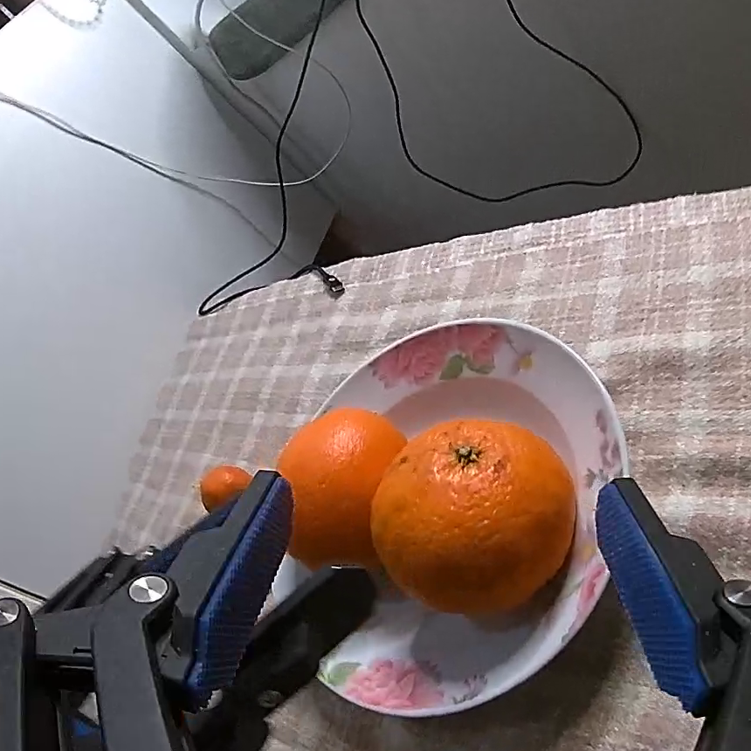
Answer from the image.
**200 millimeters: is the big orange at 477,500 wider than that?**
nope

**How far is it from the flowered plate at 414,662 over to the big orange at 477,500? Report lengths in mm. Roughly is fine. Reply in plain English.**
Around 85 millimeters.

